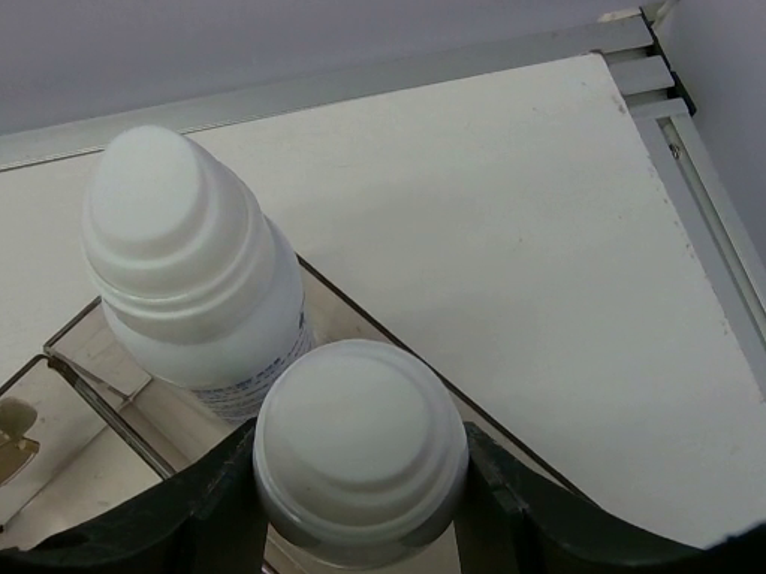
**Question:** Where does the white bottle seen at (193,271) sit laterally compared with the fingertips?
Options: right by 0.027 meters | left by 0.027 meters
**Answer:** left by 0.027 meters

**Question:** I want to know how far the white bottle seen at (193,271) is from the camera.
Options: 0.097 meters | 0.052 meters | 0.028 meters | 0.181 meters
**Answer:** 0.097 meters

